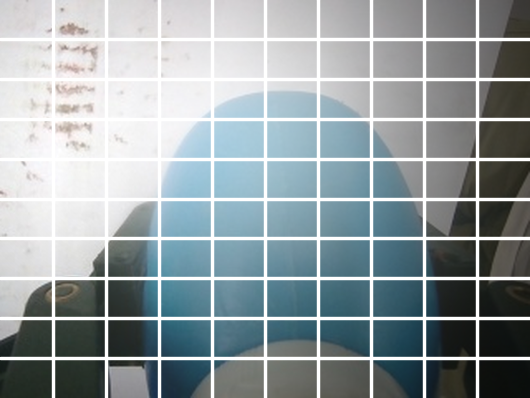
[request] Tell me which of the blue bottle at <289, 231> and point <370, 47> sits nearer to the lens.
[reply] the blue bottle at <289, 231>
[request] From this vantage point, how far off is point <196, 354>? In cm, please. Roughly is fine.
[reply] approximately 6 centimeters
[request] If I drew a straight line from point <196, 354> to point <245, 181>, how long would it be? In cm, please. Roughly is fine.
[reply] approximately 4 centimeters
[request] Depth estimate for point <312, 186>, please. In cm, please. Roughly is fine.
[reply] approximately 8 centimeters
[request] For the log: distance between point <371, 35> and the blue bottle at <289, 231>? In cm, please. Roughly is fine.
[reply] approximately 18 centimeters
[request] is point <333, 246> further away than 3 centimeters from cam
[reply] yes
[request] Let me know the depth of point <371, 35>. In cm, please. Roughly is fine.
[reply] approximately 21 centimeters
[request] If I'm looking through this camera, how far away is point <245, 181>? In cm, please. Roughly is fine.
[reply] approximately 8 centimeters
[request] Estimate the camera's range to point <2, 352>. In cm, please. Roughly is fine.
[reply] approximately 6 centimeters
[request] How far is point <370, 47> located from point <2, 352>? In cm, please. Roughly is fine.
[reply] approximately 22 centimeters
